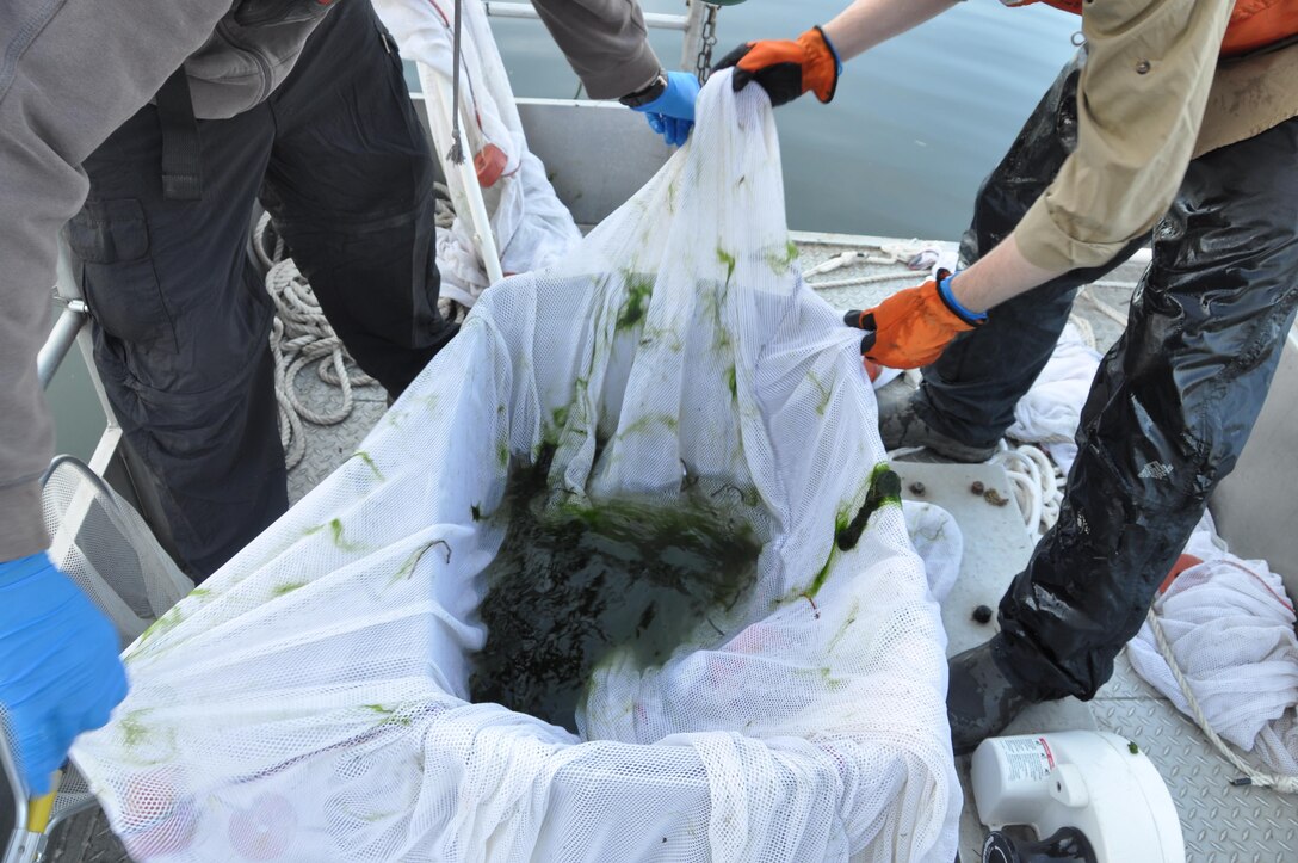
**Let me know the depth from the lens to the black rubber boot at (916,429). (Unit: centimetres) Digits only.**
176.1

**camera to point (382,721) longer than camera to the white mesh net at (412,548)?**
no

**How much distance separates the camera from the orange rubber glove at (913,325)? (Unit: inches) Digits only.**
50.8

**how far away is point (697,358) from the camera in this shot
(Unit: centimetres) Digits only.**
137.5

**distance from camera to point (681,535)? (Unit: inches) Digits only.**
56.5

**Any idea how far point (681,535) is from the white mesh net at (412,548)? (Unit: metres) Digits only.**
0.533

